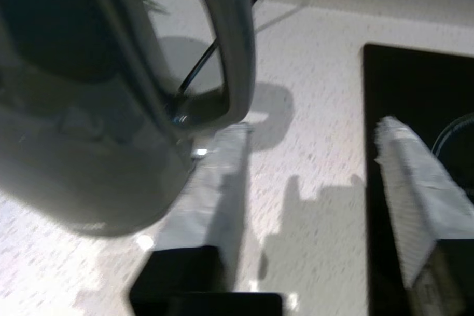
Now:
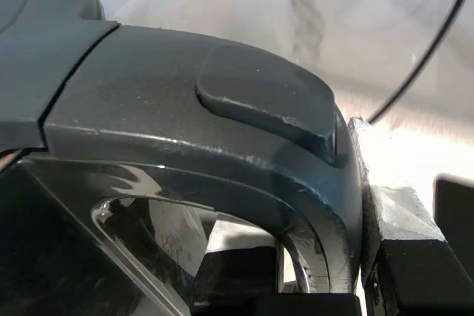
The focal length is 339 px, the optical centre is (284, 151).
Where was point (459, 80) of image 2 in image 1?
out of view
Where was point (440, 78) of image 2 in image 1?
out of view
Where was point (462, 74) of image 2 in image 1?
out of view
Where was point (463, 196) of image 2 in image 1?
[389, 63]
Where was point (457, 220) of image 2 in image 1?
[384, 84]
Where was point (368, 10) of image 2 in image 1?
out of view
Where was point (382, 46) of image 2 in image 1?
out of view
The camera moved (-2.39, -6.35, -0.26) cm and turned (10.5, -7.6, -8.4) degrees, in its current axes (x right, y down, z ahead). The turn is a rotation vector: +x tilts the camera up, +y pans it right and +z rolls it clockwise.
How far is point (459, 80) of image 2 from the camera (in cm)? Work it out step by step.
Same point in image 1: out of view, so can't triangulate
Estimated depth ≈ 39.1 cm
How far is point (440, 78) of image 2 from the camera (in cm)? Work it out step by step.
Same point in image 1: out of view, so can't triangulate
Estimated depth ≈ 39.7 cm
